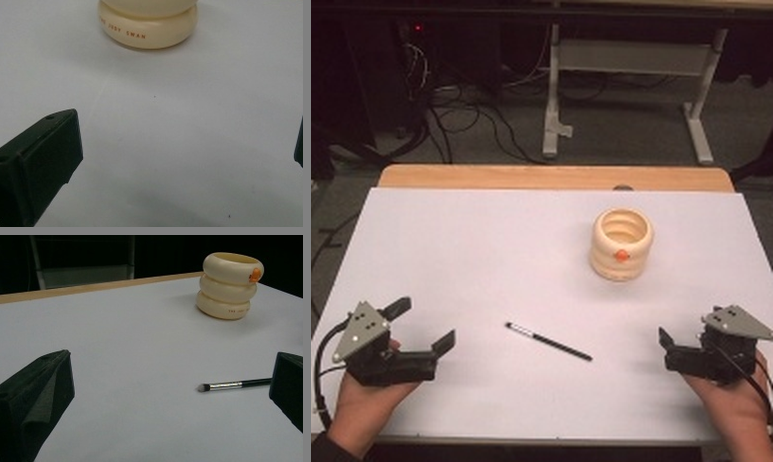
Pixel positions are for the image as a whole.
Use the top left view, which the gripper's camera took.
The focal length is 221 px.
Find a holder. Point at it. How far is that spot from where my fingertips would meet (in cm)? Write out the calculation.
Where the fingertips would meet: at (187, 124), depth ~ 11.2 cm
Holder: at (148, 20), depth ~ 18.8 cm
Forward = object depth - fingertip depth = 18.8 - 11.2 = 7.6 cm
Right of the fingertips ~ -2.7 cm
Down from the fingertips ~ -8.4 cm
Distance = sqrt(forward**2 + right**2 + down**2) = sqrt(7.6**2 + (-2.7)**2 + (-8.4)**2) = 11.6 cm
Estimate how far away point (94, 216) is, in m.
0.121
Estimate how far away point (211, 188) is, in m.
0.136
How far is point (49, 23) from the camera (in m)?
0.233
